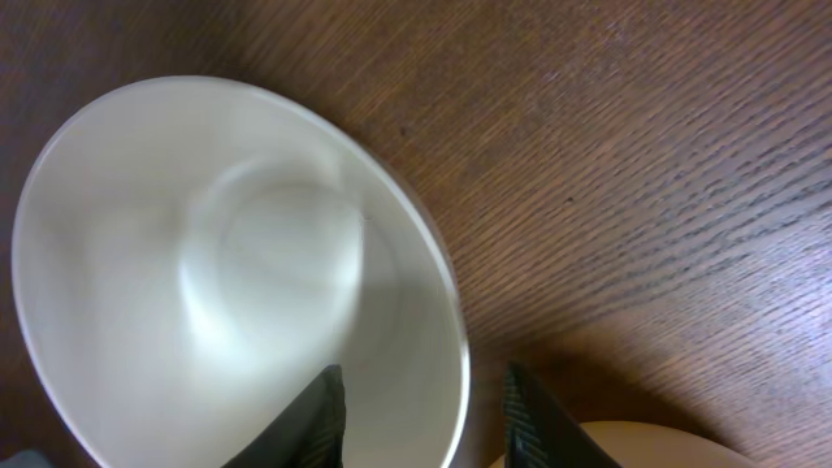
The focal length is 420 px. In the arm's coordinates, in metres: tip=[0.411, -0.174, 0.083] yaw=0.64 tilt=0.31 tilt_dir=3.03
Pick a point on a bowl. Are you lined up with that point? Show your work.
Bowl: at (229, 259)
Going straight down, the gripper lands at: (462, 270)
Gap right in the picture: about -0.115 m
Gap up in the picture: about -0.004 m
Picture right, in the arm's axes = (cos(yaw), sin(yaw)) = (cos(0.64), sin(0.64)) = (0.802, 0.597)
Picture up, in the arm's axes = (-sin(yaw), cos(yaw)) = (-0.597, 0.802)
Move = gap right * picture right + gap up * picture up = -0.115 * (0.802, 0.597) + (-0.004) * (-0.597, 0.802) = (-0.090, -0.072) m
Target = tip + move = (0.411, -0.174) + (-0.090, -0.072) = (0.321, -0.246) m
Distance to move = sqrt((-0.090)^2 + (-0.072)^2) = 0.115 m
Lined up (within 0.02 m)? 0.115 >= 0.02, so no
